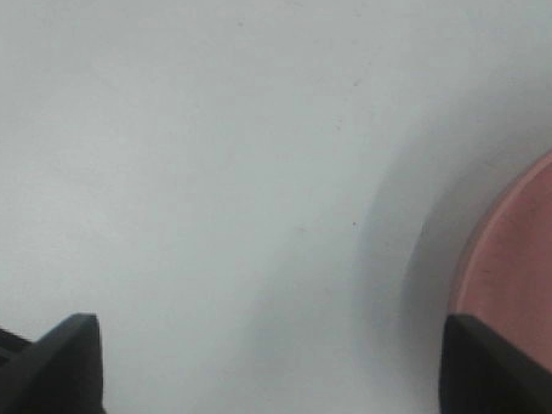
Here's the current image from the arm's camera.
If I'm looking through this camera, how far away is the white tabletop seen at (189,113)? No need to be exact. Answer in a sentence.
The white tabletop seen at (189,113) has a depth from the camera of 27 centimetres.

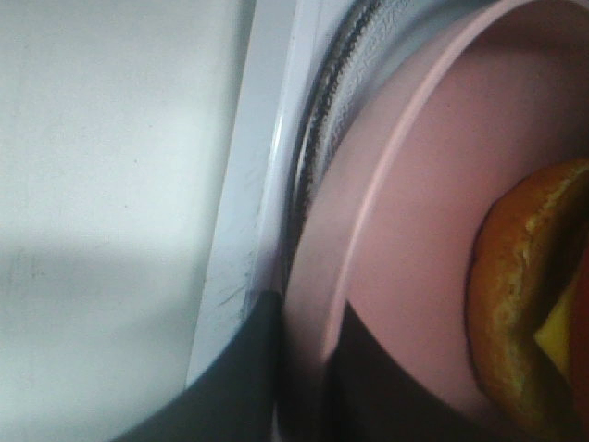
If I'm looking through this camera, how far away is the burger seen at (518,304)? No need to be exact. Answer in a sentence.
The burger seen at (518,304) has a depth from the camera of 15 centimetres.

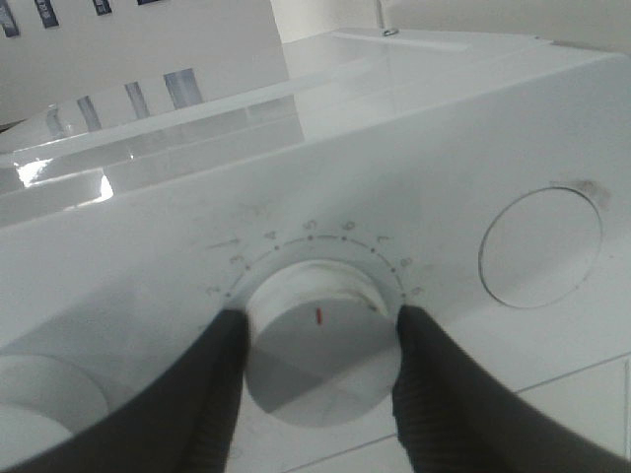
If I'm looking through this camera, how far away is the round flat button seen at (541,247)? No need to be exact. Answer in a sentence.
The round flat button seen at (541,247) has a depth from the camera of 13 centimetres.

